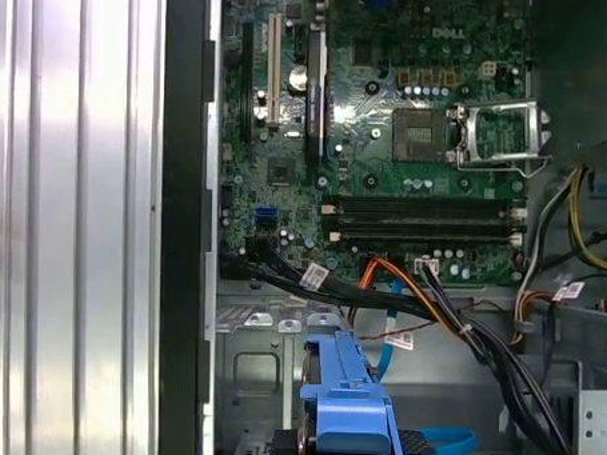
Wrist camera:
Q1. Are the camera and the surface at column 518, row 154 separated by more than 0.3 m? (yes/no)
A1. yes

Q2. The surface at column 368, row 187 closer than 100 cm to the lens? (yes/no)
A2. yes

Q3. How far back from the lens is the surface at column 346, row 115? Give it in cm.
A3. 42.6 cm

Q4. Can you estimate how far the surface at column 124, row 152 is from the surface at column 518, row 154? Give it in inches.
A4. 12.4 in

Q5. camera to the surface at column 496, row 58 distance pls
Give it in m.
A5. 0.428 m

